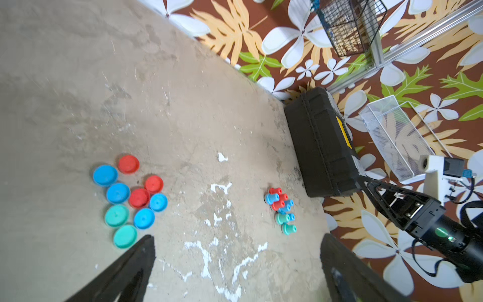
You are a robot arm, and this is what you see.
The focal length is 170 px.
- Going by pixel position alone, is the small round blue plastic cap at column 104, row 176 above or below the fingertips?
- above
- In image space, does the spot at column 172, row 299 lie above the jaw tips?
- no
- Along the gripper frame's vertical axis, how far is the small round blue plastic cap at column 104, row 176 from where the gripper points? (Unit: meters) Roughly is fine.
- down: 0.04 metres
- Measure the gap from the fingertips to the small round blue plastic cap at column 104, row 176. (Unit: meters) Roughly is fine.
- 0.22 metres
